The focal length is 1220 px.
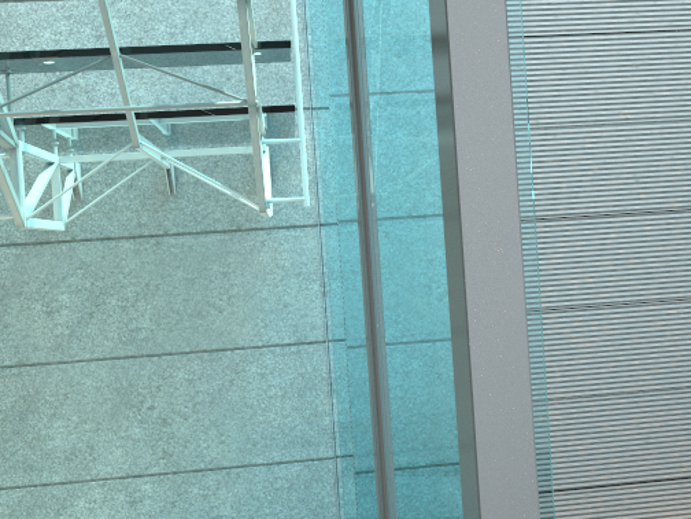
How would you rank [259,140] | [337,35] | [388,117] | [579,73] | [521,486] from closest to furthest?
[521,486] < [388,117] < [337,35] < [259,140] < [579,73]

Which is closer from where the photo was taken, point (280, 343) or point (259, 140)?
point (259, 140)

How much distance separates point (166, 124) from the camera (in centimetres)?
350

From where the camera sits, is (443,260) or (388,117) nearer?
(443,260)

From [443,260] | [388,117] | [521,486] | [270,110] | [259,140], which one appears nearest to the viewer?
[521,486]

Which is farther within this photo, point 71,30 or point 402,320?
point 71,30

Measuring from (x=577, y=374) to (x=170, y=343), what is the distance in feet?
4.57

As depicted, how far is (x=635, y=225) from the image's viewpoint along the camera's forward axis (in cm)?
412

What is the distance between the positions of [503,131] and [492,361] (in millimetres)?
106

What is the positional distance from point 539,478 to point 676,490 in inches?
76.3

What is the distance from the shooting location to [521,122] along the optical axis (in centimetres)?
237

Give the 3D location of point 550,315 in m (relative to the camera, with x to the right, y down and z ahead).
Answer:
(0.70, 0.19, 4.10)

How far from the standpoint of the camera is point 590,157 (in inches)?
161

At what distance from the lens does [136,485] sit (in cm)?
422

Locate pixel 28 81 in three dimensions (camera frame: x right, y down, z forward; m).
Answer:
(-1.05, -0.59, 4.19)

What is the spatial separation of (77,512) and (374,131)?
3.35m

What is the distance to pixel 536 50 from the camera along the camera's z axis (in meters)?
4.09

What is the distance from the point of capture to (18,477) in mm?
4200

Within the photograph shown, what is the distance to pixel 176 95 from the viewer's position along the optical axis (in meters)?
4.21

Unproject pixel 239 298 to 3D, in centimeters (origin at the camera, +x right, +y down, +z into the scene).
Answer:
(-36, 13, 423)

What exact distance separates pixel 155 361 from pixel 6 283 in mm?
552

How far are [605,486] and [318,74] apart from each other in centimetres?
199

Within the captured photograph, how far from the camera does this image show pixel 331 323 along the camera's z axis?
3.32 meters
